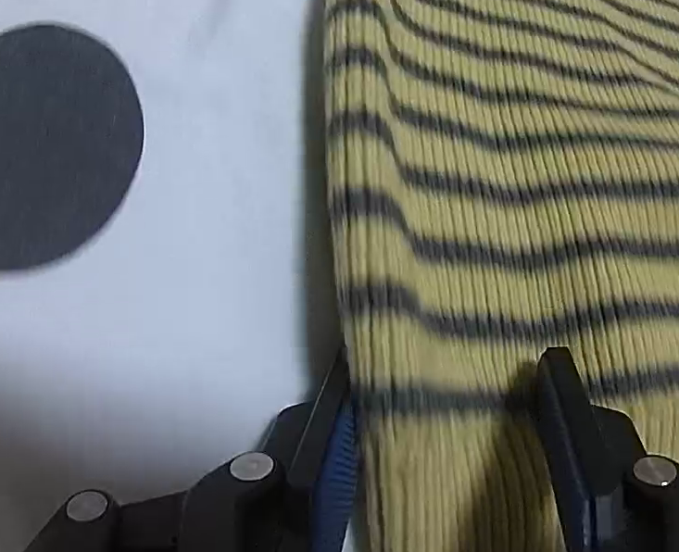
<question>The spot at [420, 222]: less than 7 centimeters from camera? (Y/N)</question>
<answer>N</answer>
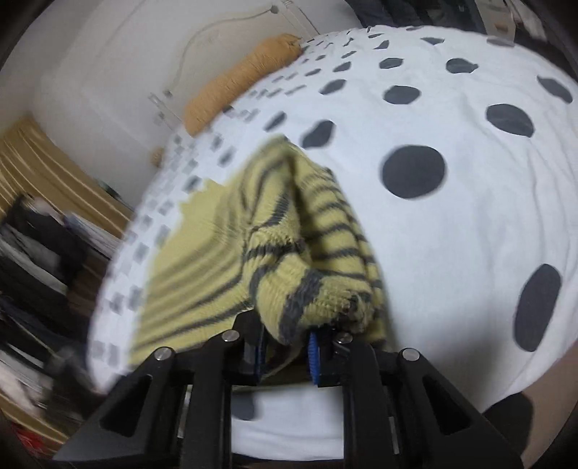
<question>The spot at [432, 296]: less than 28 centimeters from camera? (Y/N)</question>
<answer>Y</answer>
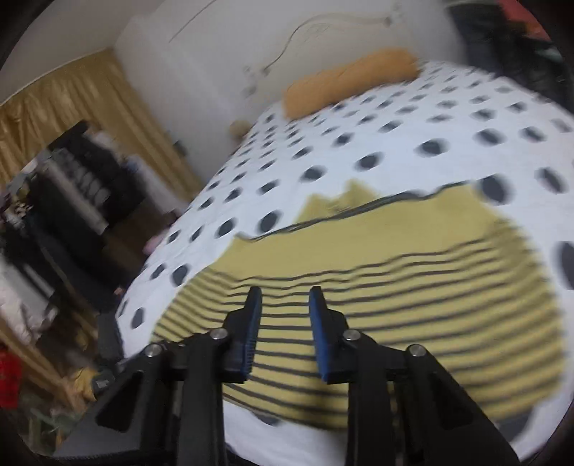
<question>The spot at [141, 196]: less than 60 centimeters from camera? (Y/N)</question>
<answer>N</answer>
